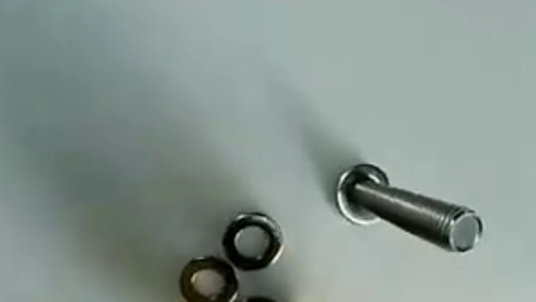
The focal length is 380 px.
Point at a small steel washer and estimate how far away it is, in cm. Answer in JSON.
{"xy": [254, 218], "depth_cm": 11.9}
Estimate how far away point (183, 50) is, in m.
0.119
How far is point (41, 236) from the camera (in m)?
0.117
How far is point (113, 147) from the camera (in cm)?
11.8
